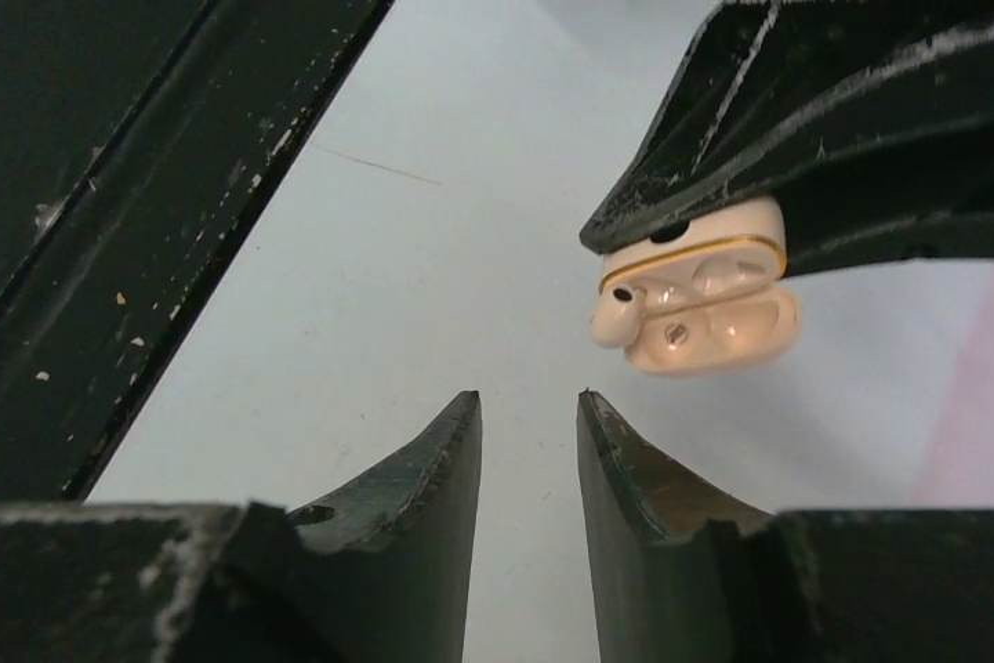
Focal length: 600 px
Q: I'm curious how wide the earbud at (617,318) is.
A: roughly 0.014 m
